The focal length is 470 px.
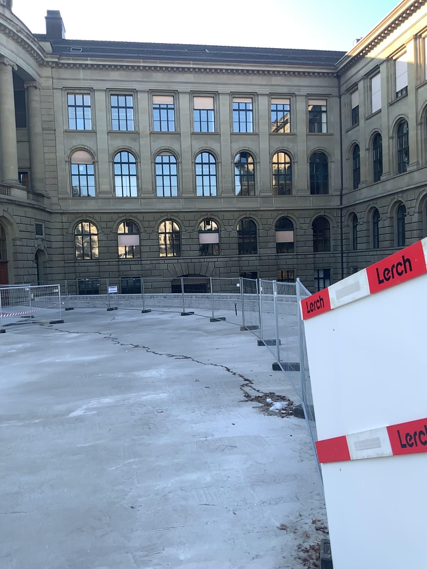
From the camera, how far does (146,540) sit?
4.00m

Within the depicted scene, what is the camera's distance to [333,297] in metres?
2.97

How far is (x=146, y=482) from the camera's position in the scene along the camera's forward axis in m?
4.95

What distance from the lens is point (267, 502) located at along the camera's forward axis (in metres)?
4.49

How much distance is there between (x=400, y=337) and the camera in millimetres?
2363

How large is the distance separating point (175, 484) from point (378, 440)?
2.90 m

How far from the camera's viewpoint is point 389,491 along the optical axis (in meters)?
2.48

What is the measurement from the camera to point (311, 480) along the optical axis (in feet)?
16.1

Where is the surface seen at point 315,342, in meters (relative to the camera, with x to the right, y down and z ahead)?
(0.73, 0.45, 3.33)

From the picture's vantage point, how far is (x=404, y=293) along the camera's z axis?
2305mm

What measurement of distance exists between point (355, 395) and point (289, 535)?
6.18ft

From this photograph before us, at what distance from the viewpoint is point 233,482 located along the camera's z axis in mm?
4871

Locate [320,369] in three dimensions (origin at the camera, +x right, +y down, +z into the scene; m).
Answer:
(0.75, 0.63, 3.31)

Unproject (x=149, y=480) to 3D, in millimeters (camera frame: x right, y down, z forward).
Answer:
(-670, 2129, 4984)
